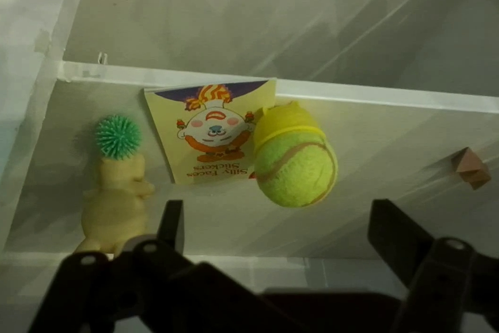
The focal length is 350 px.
To bring the yellow cup to the spiky green ball seen at (x=118, y=136), should the robot move it toward the left or the right side of the image? Answer: left
Measured from the yellow cup, is the tennis ball seen at (x=297, y=174) up or down in the camera frame? Answer: down
Is the tennis ball seen at (x=297, y=174) too wide to fit between gripper fingers opened all the way to 80 millimetres? Answer: Nope
In the photo, does the spiky green ball seen at (x=118, y=136) lie right or left of the tennis ball seen at (x=297, y=174)? Answer: left
